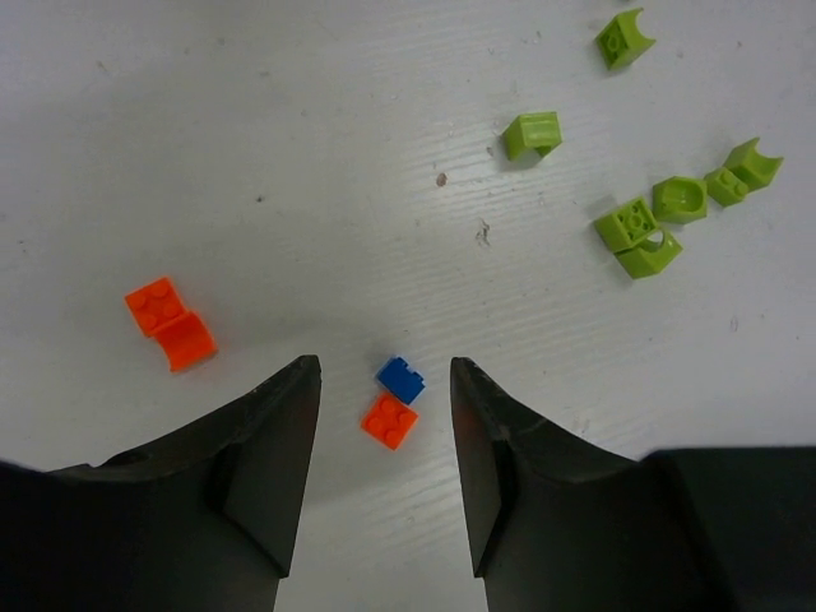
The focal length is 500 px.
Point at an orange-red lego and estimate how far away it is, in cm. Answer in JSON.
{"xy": [389, 420], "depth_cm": 18.6}
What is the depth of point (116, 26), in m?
0.181
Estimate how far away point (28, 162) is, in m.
0.172
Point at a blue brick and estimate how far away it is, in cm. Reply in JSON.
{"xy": [395, 376], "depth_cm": 18.3}
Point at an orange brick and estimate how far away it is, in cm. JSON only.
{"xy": [157, 306], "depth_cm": 17.4}
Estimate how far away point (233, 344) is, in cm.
18.0
